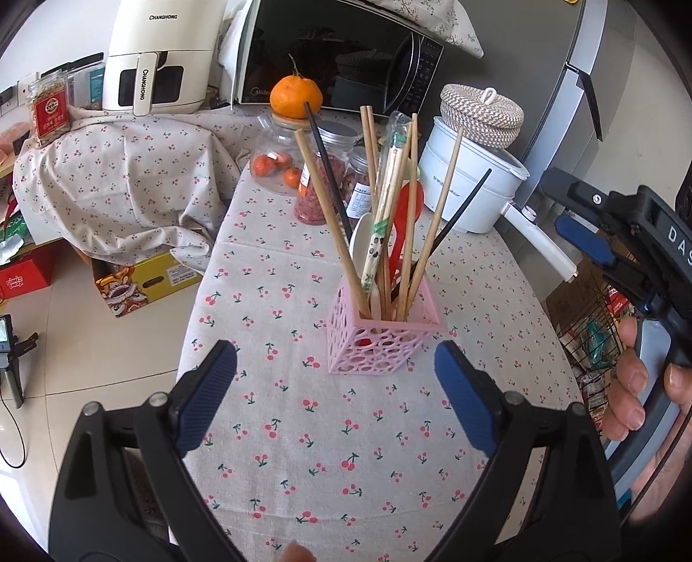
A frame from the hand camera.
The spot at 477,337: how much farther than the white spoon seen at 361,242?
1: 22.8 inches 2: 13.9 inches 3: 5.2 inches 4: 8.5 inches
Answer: 3
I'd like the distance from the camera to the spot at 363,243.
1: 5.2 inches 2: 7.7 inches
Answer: 2
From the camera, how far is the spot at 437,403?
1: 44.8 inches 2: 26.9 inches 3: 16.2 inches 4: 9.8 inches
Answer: 4
